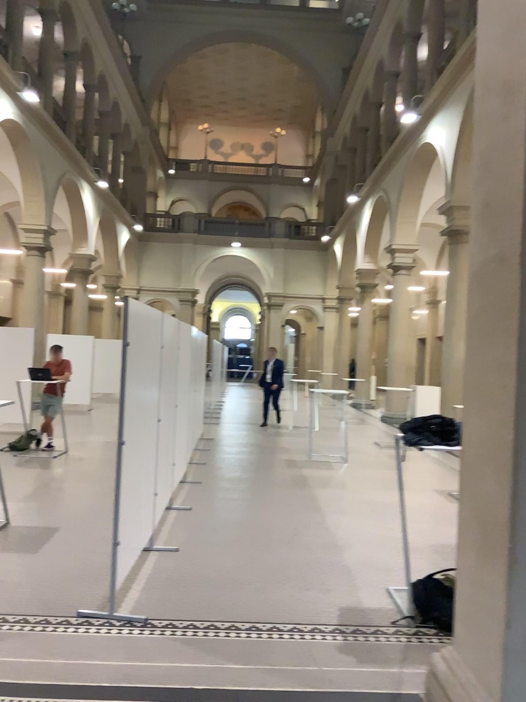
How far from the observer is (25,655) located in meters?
3.02

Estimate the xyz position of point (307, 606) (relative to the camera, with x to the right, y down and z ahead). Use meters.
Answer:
(0.29, 1.67, 3.72)

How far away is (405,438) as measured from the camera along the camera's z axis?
11.9 feet

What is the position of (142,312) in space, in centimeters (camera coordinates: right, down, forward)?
(-80, -21, 392)

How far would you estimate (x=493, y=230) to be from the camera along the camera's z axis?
2512 millimetres

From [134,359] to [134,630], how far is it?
5.28ft

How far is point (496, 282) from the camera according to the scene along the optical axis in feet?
8.09

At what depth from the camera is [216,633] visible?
10.9 feet

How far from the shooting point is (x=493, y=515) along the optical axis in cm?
237

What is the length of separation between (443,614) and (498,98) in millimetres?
2856

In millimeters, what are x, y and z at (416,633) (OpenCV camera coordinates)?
(896, 1682, 3389)

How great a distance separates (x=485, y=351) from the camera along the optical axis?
252 centimetres

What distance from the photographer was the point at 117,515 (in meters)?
3.62

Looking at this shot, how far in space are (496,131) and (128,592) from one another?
3.44 m

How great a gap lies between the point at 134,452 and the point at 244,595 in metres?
1.20

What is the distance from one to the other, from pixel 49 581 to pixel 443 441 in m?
2.77

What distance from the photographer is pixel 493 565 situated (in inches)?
92.5
